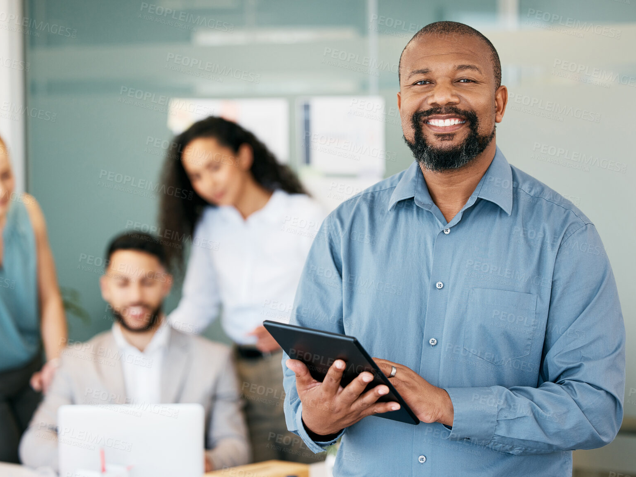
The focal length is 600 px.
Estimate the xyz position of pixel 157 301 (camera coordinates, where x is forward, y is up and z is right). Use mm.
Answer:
(3546, -372, -953)

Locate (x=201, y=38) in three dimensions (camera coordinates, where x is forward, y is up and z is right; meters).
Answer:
(3.68, 1.23, -0.72)

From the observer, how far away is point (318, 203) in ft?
11.6

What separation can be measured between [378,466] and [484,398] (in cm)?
33

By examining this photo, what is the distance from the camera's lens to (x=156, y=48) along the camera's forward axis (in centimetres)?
374

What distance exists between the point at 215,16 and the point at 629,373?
3.11m

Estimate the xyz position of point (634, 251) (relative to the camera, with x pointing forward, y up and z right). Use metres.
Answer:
(3.06, -0.07, 1.65)

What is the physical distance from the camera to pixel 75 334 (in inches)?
151

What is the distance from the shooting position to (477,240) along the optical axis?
1.49 meters

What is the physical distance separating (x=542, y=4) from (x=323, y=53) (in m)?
1.24

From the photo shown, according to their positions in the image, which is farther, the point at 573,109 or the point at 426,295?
the point at 573,109

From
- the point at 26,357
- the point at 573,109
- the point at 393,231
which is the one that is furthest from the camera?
the point at 26,357

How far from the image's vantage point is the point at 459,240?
1505mm

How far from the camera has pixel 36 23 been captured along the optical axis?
3916mm

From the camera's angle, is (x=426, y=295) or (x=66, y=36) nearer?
(x=426, y=295)

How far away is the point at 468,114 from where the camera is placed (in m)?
1.50

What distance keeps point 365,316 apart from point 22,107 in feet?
10.9

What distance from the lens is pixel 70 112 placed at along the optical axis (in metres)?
3.87

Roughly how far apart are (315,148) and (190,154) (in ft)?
2.52

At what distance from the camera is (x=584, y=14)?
3.13m

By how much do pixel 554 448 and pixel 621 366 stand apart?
0.25 metres

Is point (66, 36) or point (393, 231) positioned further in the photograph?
point (66, 36)

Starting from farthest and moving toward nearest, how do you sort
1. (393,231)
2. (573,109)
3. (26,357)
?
(26,357)
(573,109)
(393,231)
